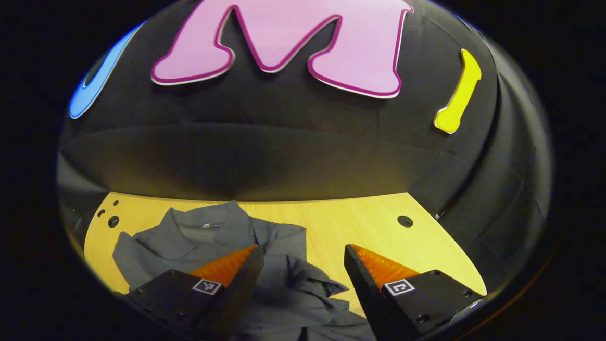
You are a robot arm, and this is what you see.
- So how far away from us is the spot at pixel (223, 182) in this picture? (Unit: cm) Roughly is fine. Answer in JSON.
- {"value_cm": 33}
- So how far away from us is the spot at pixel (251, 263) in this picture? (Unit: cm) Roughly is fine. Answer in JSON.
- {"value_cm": 10}
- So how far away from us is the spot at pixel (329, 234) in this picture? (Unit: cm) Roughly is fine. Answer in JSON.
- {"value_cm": 35}
